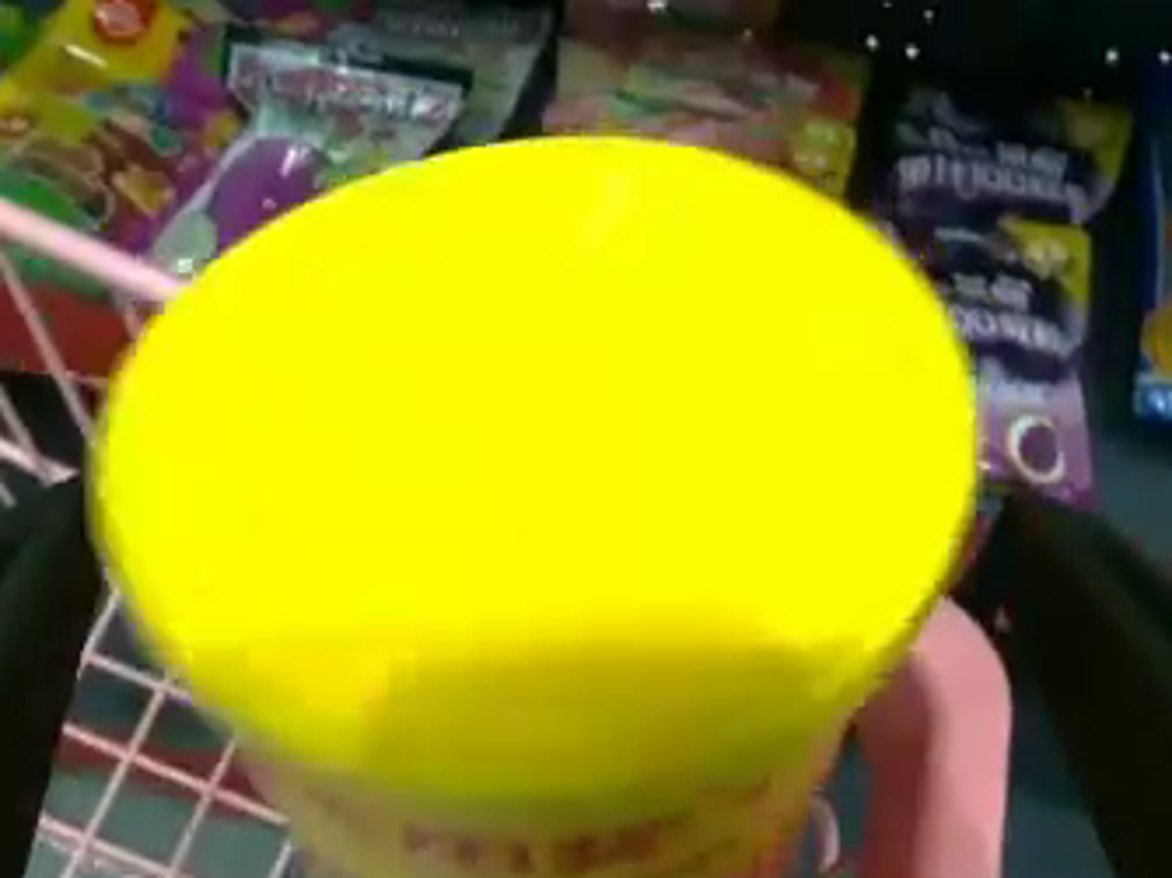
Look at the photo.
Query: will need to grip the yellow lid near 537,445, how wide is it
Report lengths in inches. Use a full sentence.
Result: Side to side, the width of the yellow lid near 537,445 is about 2.8 in.
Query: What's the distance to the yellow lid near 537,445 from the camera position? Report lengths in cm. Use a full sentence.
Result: The estimated depth of the yellow lid near 537,445 from the camera is 9.0 cm.
